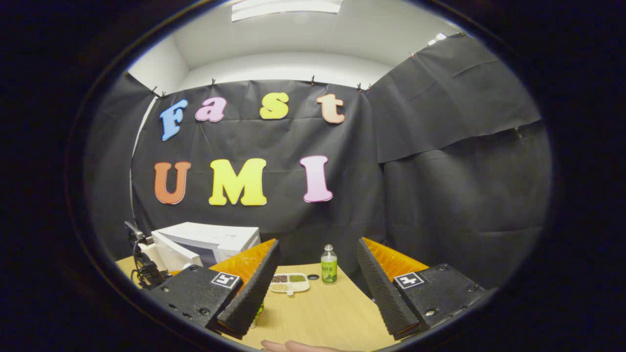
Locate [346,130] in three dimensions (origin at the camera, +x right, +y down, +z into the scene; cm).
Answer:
(20.3, -35.2, 94.9)

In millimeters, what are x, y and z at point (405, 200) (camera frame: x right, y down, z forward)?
(468, 132, 707)

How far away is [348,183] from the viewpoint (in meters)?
0.913

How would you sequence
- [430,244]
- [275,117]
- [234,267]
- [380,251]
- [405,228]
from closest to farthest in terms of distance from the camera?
[234,267]
[380,251]
[430,244]
[405,228]
[275,117]

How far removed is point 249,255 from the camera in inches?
4.19

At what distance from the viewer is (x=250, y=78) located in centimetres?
96.4

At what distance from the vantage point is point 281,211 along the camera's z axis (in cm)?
81.5

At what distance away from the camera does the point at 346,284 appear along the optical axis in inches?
18.71

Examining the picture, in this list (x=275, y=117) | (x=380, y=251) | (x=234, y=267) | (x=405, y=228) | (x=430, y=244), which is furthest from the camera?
(x=275, y=117)

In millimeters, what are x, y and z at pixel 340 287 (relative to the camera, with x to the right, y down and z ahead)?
(98, 477, 454)

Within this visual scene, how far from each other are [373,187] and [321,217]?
37.4 cm

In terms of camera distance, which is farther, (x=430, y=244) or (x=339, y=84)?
(x=339, y=84)

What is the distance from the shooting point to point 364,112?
1.009 meters

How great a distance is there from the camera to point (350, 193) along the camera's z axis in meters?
0.904

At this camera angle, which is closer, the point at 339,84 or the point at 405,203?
the point at 405,203

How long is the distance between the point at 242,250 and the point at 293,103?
0.999 meters

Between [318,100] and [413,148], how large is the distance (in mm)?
718

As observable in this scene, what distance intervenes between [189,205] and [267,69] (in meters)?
1.370

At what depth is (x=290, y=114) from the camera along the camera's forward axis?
93.3cm

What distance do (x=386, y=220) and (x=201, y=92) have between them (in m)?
1.690

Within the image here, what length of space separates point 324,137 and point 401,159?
487 mm

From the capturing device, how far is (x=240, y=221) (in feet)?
2.534

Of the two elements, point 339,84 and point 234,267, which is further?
point 339,84
